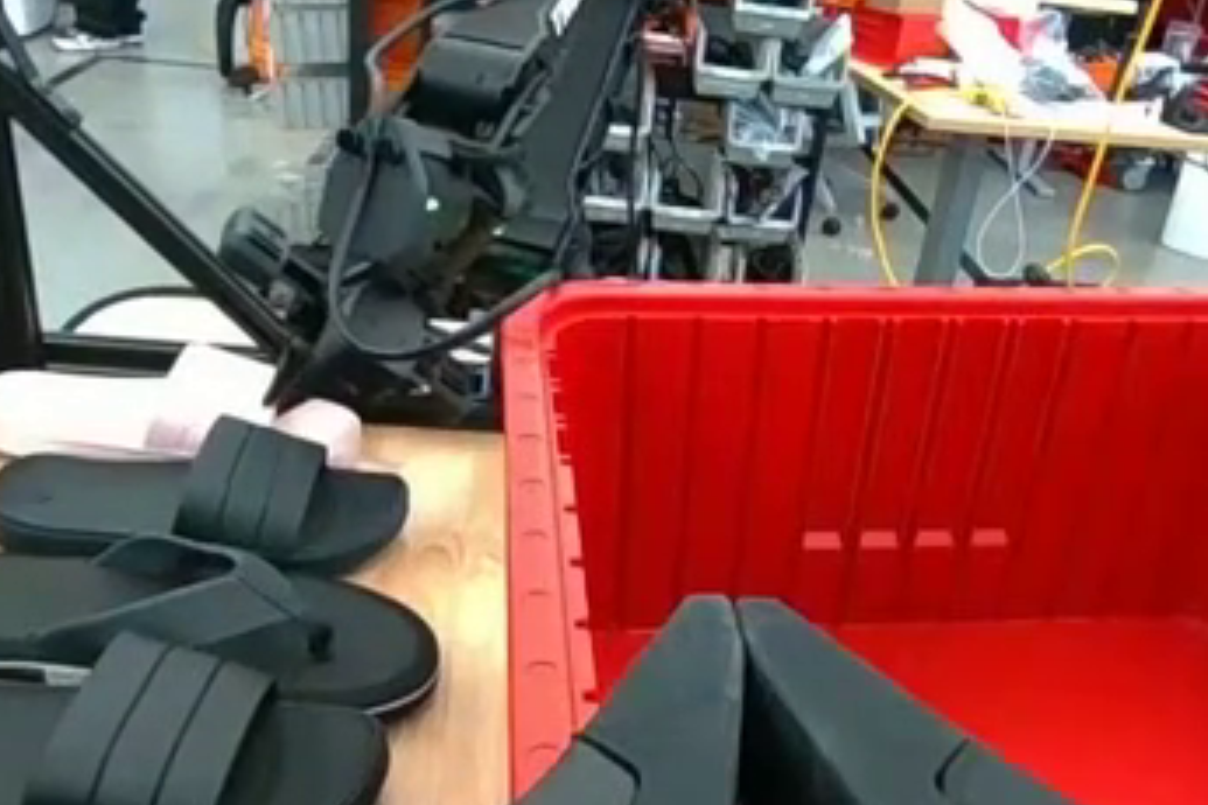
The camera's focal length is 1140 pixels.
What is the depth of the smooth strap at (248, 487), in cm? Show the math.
True span ≈ 7.0 cm
Edges: (186, 472), (309, 503)
Span in the image = √((309 - 186)² + (503 - 472)²) = 127 px
Distance = focal length × true span / span in the image = 1140 × 7.0 / 127 = 62.8 cm
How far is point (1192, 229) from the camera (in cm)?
349.3
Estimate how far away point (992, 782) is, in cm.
6.8
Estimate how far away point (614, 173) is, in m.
2.282
